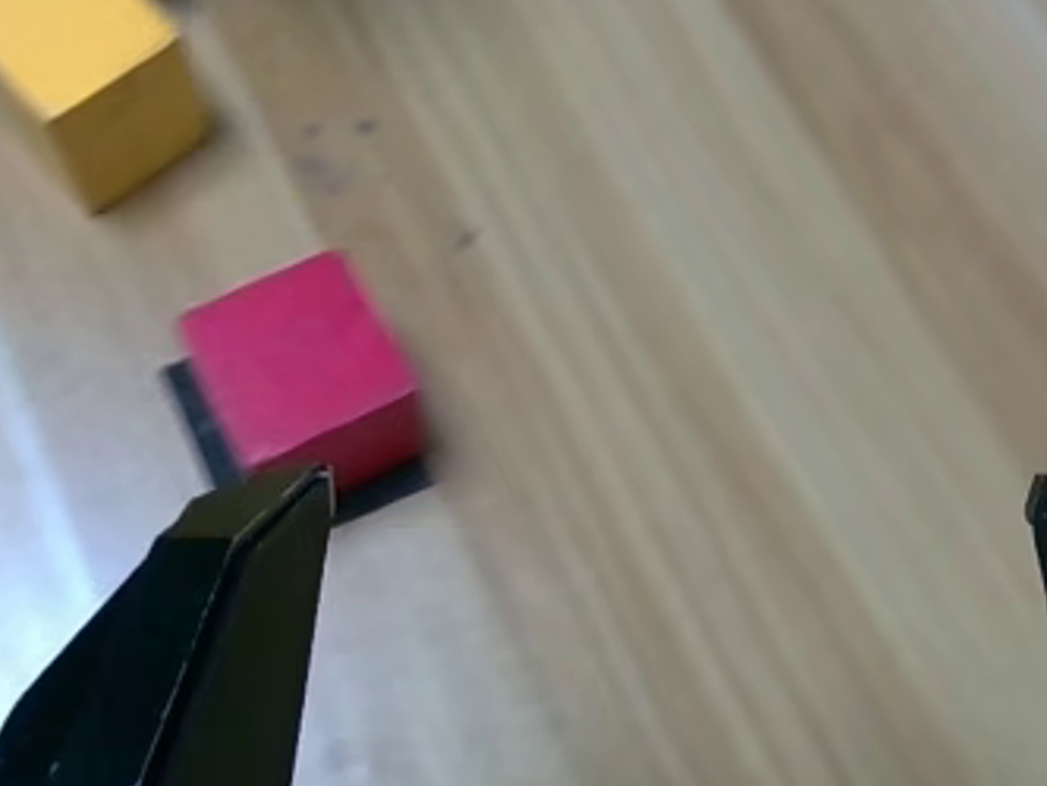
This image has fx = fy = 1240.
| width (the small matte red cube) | 4.0cm. |
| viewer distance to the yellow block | 28.7cm. |
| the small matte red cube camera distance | 26.2cm. |
